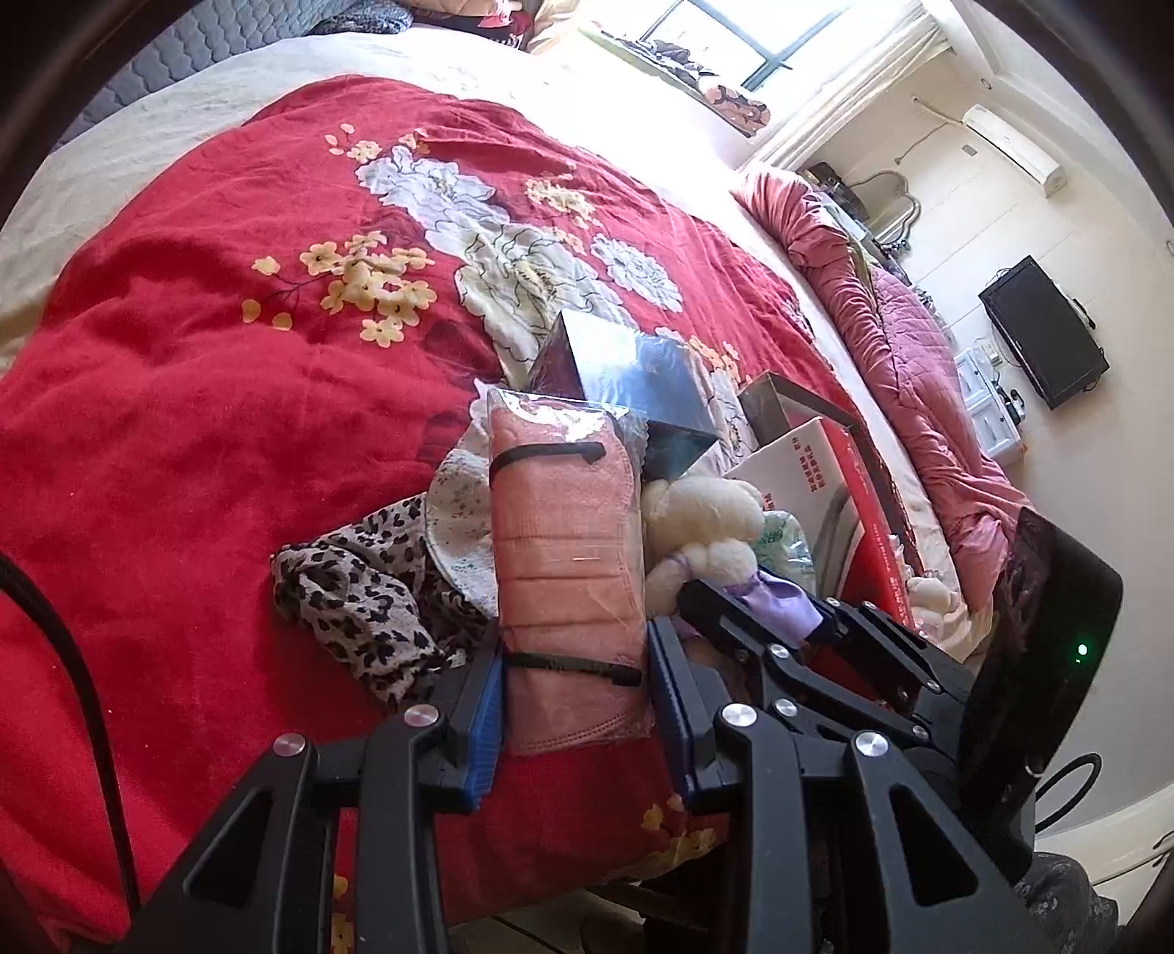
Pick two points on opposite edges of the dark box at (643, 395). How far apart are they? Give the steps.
True size ≈ 9.7 cm
Endpoints: (553, 327), (710, 446)
Size in the image = √((710 - 553)² + (446 - 327)²) = 197 px
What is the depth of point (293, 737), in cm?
6.5
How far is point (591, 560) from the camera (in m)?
0.111
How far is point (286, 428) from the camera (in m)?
0.159
